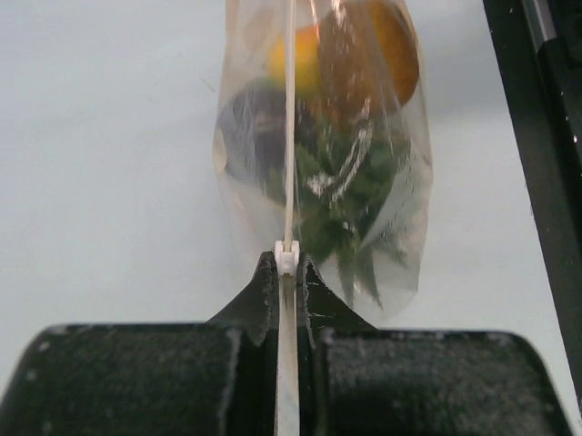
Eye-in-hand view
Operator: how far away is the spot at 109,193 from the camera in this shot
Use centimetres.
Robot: 42.3
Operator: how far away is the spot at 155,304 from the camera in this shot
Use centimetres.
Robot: 37.7
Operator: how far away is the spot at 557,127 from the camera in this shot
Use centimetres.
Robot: 31.4
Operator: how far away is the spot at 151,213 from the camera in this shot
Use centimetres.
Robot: 40.0
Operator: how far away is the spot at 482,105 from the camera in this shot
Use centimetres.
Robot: 33.1
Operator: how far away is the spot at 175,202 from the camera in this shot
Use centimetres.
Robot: 39.4
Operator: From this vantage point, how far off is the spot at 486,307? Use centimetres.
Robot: 29.6
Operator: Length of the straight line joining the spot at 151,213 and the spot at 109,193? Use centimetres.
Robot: 6.8
